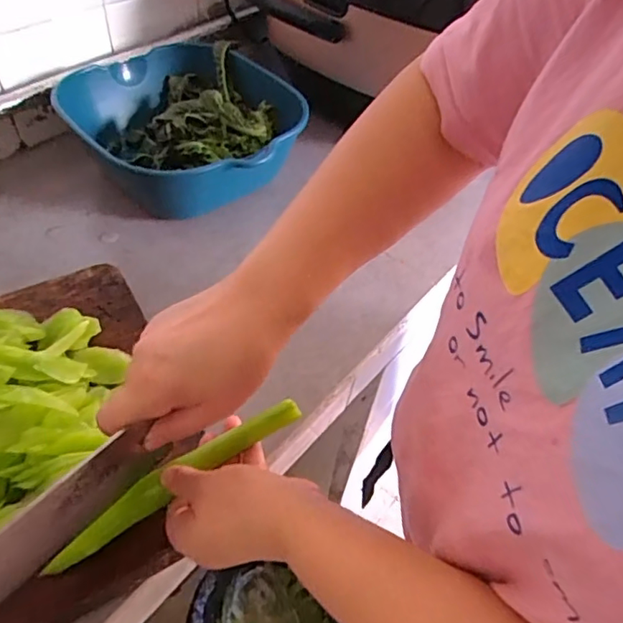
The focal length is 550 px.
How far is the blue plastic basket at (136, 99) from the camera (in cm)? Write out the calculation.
Endpoints: (52, 106), (308, 106)
True size ~ 31.7 cm
Apparent size = 308 - 52 = 256 px
Depth = focal length * true size / apparent size = 550 * 31.7 / 256 = 68.1 cm
